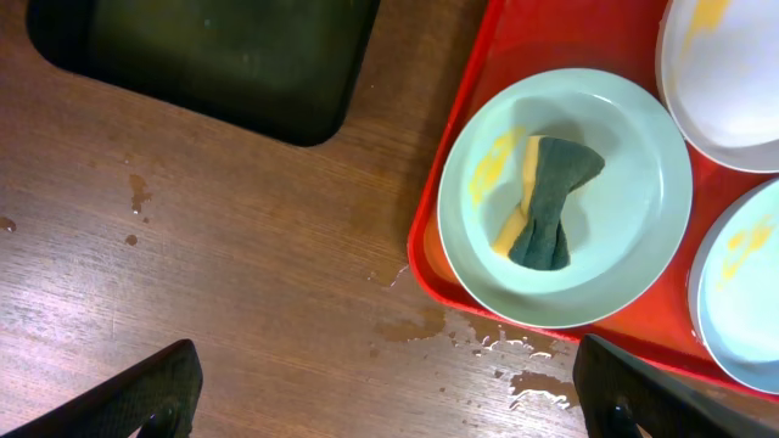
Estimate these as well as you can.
Would the sponge mostly fit inside a crop of the image's right half?

yes

Hooking the sponge and towing it leftward across the picture would take it which way, away from the centre or toward the centre?

toward the centre

